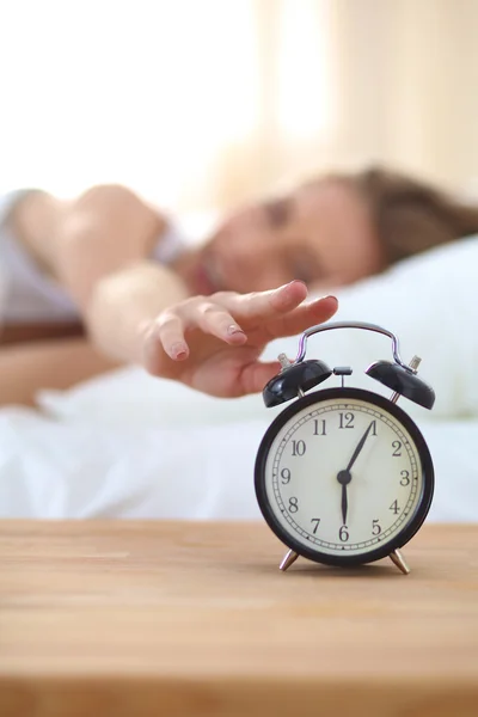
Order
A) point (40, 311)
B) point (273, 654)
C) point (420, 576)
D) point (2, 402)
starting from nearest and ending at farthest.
point (273, 654), point (420, 576), point (2, 402), point (40, 311)

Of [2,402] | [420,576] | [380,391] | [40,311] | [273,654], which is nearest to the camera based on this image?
[273,654]

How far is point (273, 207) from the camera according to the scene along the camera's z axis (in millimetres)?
1839

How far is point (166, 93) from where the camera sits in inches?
134

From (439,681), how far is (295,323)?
360 millimetres

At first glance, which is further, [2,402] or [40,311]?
[40,311]

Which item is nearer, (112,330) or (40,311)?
(112,330)

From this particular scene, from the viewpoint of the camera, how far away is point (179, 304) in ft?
2.70

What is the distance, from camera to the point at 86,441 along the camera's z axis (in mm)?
1163

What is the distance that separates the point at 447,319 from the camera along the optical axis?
4.07ft

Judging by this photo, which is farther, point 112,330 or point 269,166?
point 269,166

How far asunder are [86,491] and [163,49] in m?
2.73

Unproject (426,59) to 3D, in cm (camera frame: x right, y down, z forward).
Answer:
(74, -119, 348)

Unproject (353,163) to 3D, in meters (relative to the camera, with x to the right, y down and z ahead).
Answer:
(0.44, -0.75, 3.36)

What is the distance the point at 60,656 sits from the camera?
1.65ft

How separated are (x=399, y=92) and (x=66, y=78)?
1.31 meters

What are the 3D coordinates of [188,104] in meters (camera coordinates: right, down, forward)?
(-0.20, -1.00, 3.43)

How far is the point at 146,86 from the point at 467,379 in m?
2.51

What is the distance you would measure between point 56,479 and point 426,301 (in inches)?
23.1

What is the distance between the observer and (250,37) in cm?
344

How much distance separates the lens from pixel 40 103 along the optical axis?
3.30 metres

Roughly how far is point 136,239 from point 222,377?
1.08 m

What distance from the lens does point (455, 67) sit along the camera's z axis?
11.4ft
